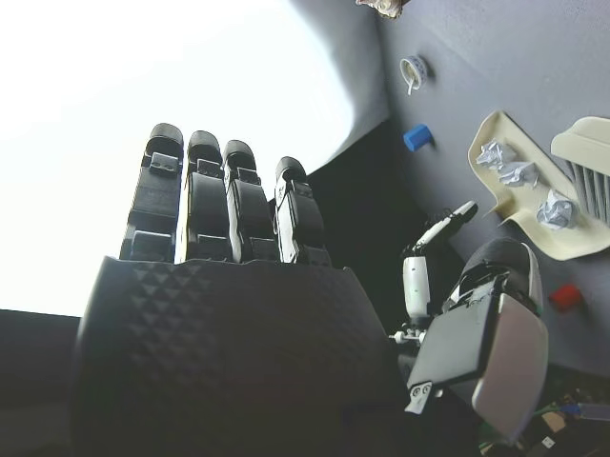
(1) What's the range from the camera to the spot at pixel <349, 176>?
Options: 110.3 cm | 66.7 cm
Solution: 66.7 cm
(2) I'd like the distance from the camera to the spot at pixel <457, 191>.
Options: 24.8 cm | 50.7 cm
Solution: 50.7 cm
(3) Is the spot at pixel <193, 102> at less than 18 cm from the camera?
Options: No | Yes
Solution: No
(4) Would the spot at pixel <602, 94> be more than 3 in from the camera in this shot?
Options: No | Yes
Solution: Yes
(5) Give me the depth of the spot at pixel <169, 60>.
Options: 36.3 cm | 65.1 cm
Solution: 36.3 cm
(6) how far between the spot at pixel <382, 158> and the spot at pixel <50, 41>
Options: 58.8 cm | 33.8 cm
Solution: 58.8 cm
